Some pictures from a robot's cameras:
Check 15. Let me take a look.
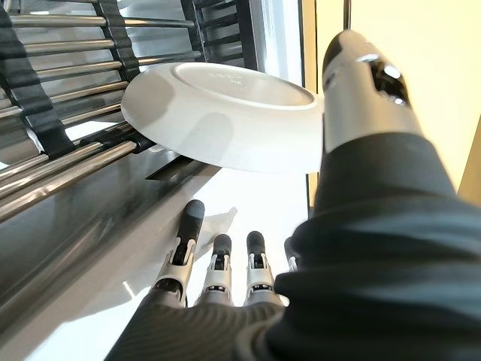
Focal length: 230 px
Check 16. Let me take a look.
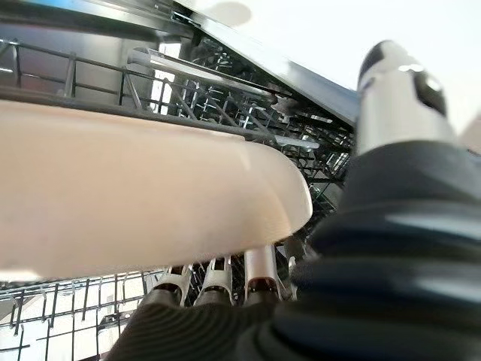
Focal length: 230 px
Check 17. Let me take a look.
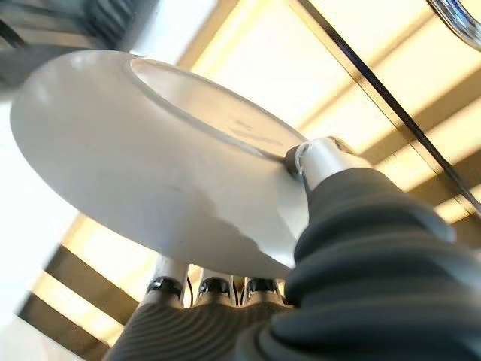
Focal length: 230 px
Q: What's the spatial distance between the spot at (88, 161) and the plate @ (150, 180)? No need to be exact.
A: Around 2 cm.
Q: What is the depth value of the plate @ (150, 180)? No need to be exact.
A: 8 cm.
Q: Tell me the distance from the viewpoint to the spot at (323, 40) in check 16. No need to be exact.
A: It's roughly 16 cm from the lens.
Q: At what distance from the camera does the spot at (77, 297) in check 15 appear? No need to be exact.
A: Roughly 9 cm from the viewpoint.
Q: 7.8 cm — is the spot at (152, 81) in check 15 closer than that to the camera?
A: no
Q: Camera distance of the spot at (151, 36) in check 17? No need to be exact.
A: Roughly 34 cm.
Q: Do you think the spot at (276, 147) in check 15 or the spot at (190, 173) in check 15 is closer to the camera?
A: Closer: the spot at (276, 147) in check 15
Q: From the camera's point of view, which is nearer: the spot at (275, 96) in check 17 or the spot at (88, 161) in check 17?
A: That's the spot at (88, 161) in check 17.
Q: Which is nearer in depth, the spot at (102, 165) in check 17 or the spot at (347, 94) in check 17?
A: Closer: the spot at (102, 165) in check 17
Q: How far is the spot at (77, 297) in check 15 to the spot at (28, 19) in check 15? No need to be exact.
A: 17 cm or so.
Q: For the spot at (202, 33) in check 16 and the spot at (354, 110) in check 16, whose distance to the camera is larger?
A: My answer is the spot at (202, 33) in check 16.
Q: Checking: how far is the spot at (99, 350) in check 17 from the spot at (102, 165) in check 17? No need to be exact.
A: That's roughly 143 cm.
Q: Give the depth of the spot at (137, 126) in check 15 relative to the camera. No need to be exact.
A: Close to 14 cm.
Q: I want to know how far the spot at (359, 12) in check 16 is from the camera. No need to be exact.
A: The camera is 14 cm from the spot at (359, 12) in check 16.
